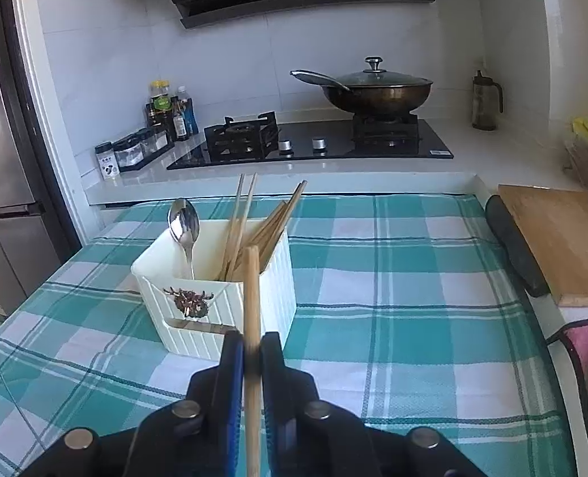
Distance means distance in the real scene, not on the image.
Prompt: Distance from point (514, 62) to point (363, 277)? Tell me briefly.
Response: Approximately 826 mm.

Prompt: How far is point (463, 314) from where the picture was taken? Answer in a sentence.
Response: That's 411 mm.

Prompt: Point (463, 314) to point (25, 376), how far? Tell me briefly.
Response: About 618 mm apart.

